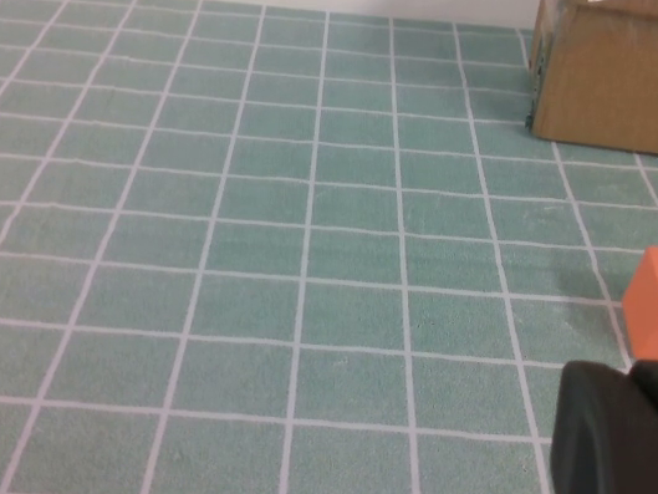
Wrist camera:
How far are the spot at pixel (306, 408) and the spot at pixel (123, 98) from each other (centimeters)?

26.6 centimeters

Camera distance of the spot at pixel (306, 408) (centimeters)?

30.4 centimeters

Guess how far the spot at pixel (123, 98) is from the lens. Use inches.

18.9 inches

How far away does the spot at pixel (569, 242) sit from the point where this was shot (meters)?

0.398 meters

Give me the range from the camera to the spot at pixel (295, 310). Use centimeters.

34.6 centimeters

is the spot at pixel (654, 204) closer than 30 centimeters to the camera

nope

